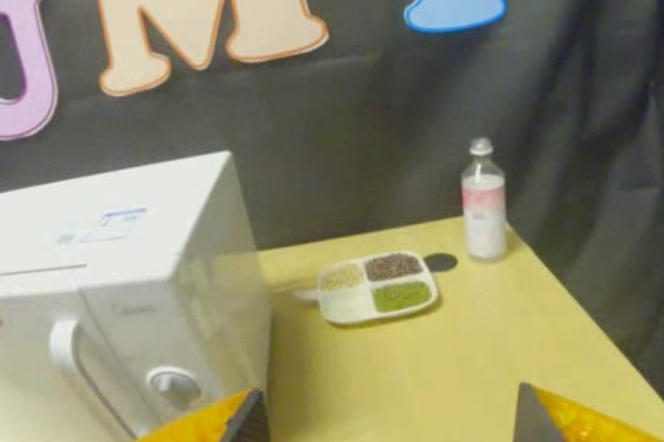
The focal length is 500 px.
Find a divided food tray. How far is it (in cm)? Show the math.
Location: (379, 286)
Edge pixels: (317, 299), (432, 276)
Apparent size = √((432 − 317)² + (299 − 276)²) = 117 px
Real size ≈ 16.4 cm
Distance = focal length × real size ÷ apparent size = 500 × 16.4 ÷ 117 = 70.1 cm
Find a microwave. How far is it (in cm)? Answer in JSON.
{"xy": [112, 255], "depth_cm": 33.3}
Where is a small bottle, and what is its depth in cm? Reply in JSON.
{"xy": [483, 183], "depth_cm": 66.4}
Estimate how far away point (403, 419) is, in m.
0.442
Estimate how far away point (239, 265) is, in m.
0.506
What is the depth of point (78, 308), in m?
0.308
